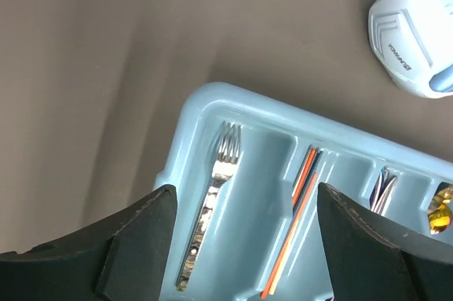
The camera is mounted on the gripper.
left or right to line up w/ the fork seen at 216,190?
left
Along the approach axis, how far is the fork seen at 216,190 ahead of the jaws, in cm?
roughly 10.6 cm
